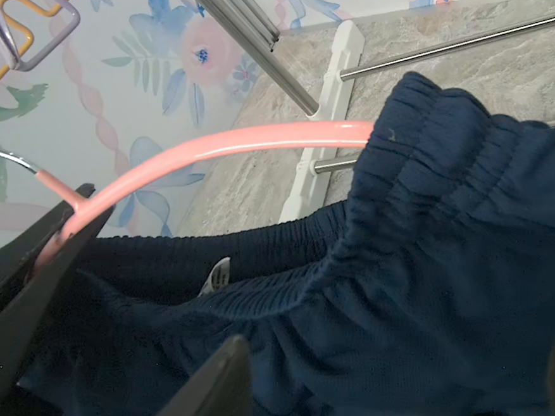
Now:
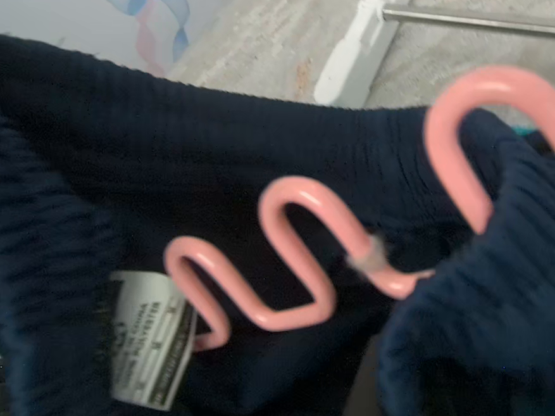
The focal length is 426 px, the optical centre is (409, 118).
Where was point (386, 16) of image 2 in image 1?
[318, 170]
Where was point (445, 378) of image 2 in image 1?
moved
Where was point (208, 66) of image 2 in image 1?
hidden
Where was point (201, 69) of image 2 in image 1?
hidden
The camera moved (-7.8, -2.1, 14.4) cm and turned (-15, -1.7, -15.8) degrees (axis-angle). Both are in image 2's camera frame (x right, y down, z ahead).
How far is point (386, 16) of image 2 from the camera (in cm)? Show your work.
In image 1: (318, 170)
Lens distortion: small, but non-square pixels can throw off triangulation
Depth by eye ≈ 44.7 cm
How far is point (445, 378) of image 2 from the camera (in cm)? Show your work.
In image 1: it moved, so can't triangulate
Depth by eye ≈ 8.1 cm
